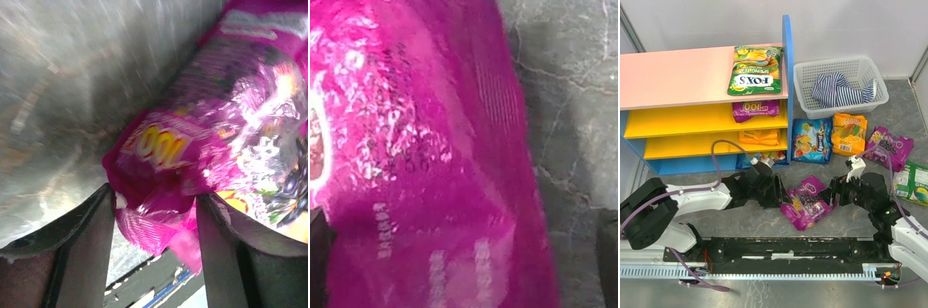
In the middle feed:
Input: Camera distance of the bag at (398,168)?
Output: 134 mm
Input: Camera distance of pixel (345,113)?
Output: 139 mm
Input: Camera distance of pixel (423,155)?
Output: 133 mm
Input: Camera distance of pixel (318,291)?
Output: 138 mm
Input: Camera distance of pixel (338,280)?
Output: 137 mm
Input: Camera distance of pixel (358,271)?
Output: 136 mm
